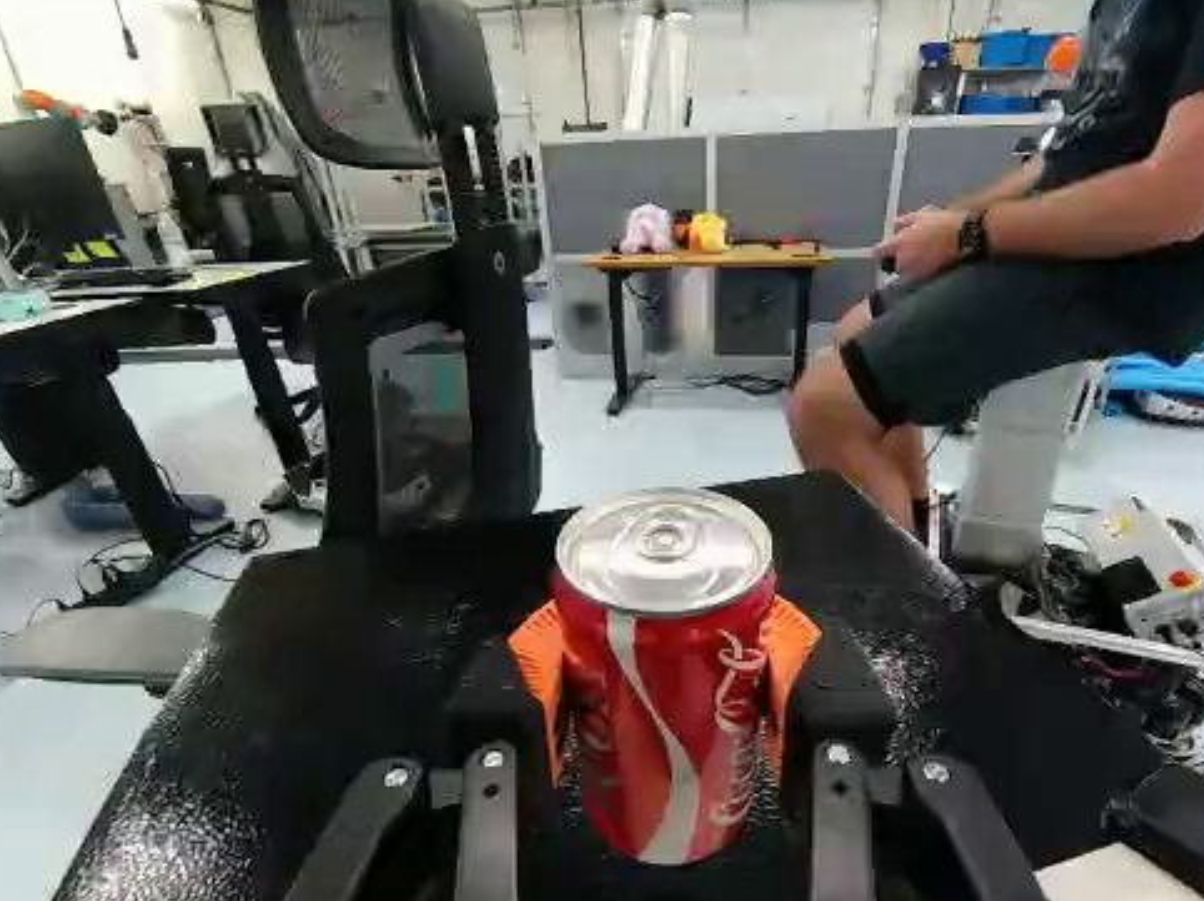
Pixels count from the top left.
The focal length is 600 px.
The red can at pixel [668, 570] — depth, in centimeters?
Somewhere near 14.3 cm.

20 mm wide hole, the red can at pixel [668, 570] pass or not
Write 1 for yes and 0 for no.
0

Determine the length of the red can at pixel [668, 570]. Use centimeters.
I'd say 10.9 cm.

